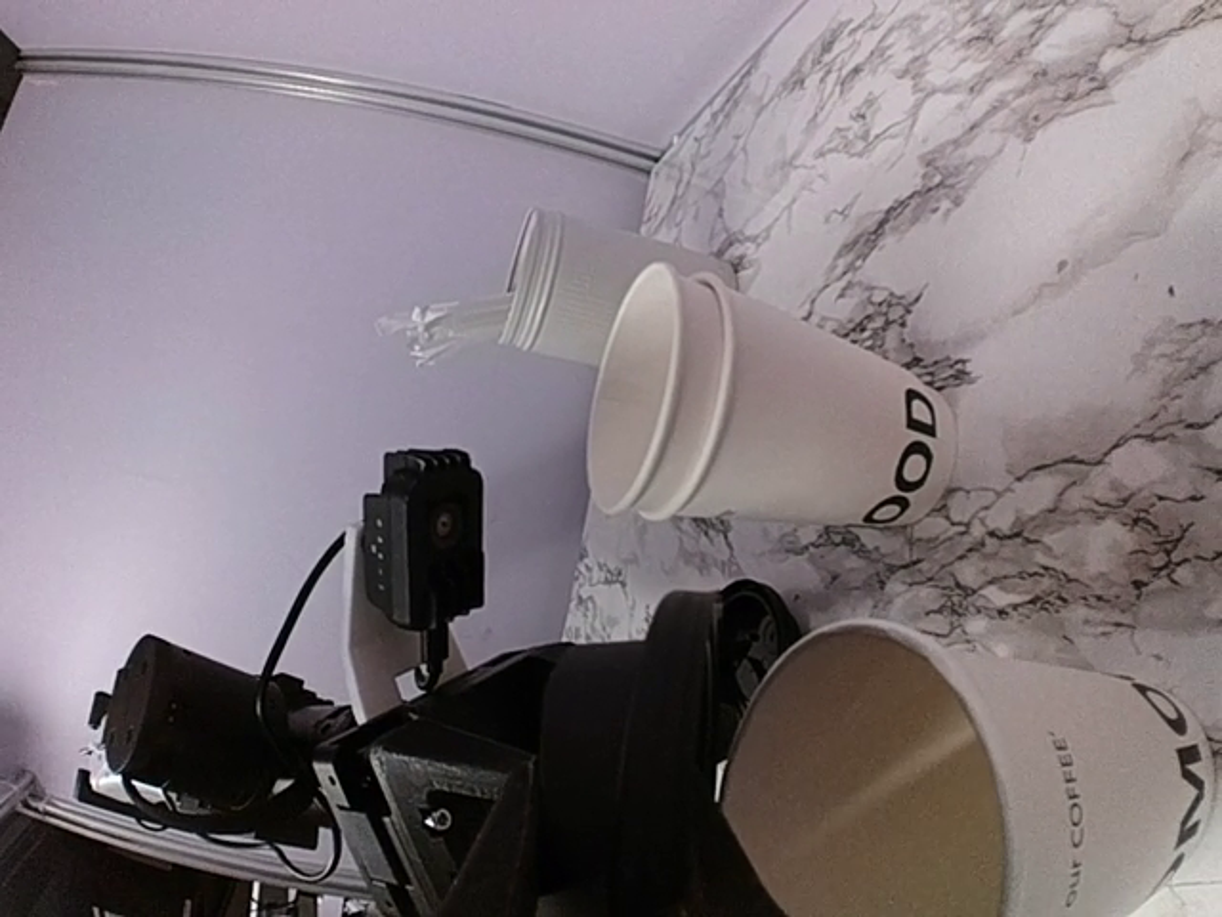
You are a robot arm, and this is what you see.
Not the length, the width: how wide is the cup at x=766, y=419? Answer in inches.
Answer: 2.7
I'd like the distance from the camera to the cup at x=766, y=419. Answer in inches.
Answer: 7.7
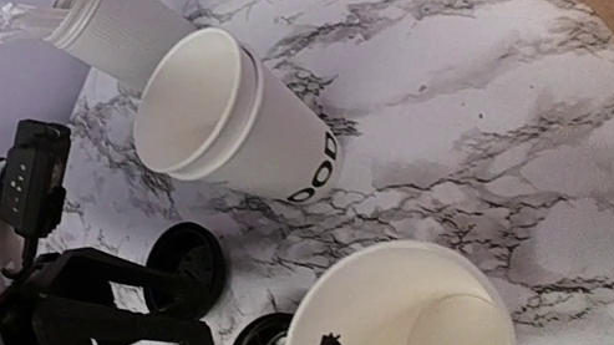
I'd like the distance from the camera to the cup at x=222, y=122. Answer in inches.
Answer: 8.1
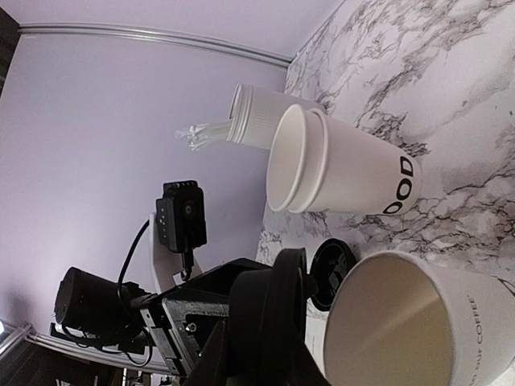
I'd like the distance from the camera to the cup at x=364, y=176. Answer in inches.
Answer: 7.8
